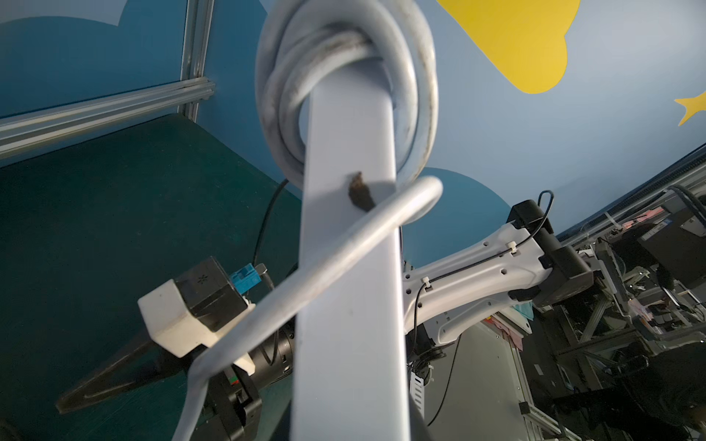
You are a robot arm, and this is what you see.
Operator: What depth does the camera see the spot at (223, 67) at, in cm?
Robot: roughly 58.7 cm
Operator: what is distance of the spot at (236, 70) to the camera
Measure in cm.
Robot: roughly 58.4 cm
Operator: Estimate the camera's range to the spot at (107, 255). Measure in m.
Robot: roughly 0.375 m
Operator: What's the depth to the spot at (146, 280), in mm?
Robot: roughly 385 mm
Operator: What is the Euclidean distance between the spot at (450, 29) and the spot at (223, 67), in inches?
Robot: roughly 20.0 in
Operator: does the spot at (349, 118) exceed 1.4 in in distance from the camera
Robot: yep
